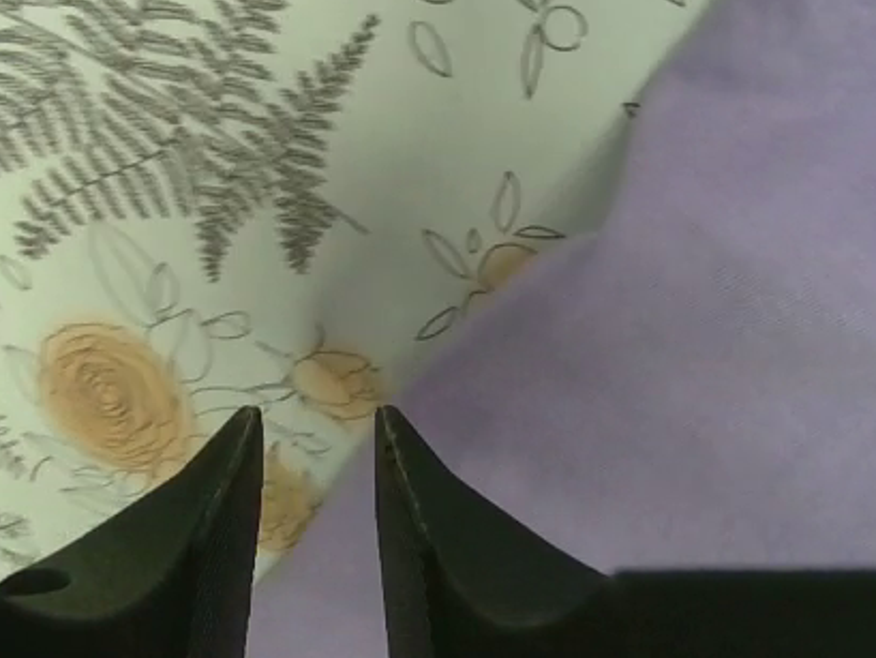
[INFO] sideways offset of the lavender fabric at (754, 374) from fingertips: Right: 7.4 centimetres.
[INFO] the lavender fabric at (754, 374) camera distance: 14.1 centimetres.
